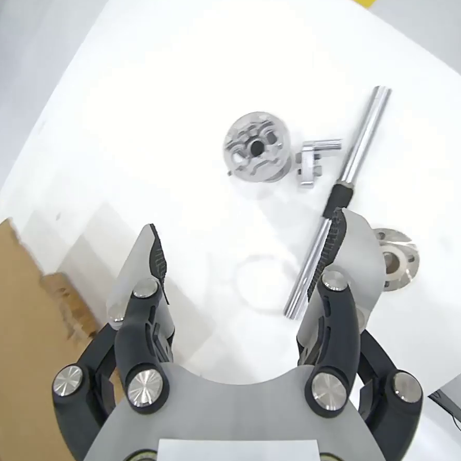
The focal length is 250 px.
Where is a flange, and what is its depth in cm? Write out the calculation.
Pixel: (399, 260)
Endpoints: (393, 229), (404, 286)
Size in the image = √((404 − 393)² + (286 − 229)²) = 58 px
True size ≈ 5.0 cm
Distance from the camera = focal length × true size / size in the image = 250 × 5.0 / 58 = 21.6 cm
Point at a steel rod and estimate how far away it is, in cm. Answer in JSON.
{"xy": [360, 134], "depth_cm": 22.5}
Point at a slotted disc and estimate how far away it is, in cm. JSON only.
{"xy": [257, 147], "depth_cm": 20.4}
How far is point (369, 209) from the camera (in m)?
0.226
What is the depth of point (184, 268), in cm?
29.1
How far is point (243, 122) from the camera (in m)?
0.204
